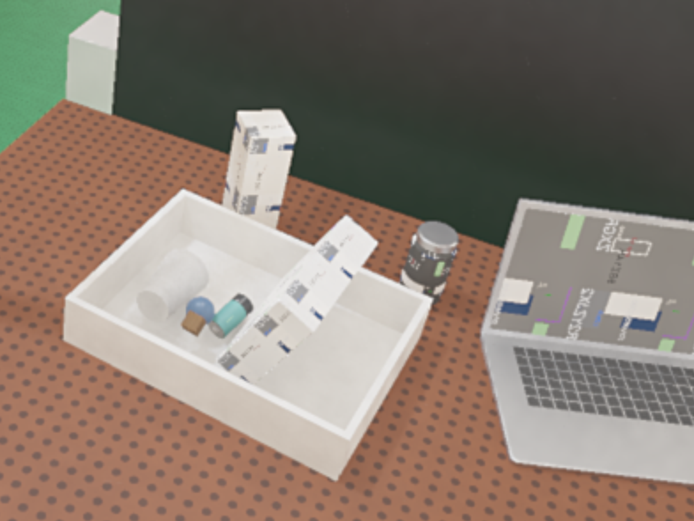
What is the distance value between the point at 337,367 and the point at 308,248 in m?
0.179

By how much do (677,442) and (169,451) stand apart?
668 millimetres

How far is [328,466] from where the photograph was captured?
1231 mm

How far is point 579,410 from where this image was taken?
1.409 m

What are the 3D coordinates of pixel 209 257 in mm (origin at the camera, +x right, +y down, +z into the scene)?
(-205, -3, 1500)

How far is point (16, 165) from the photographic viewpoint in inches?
62.09

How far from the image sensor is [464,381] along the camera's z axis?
142.1 centimetres

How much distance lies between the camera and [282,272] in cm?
149.1

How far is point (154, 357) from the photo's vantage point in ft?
4.116

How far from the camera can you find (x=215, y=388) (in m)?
1.240

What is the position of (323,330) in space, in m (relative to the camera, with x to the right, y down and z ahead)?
(-0.035, 0.098, 1.433)

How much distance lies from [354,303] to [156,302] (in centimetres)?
29.6

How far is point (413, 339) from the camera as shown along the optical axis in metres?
1.402
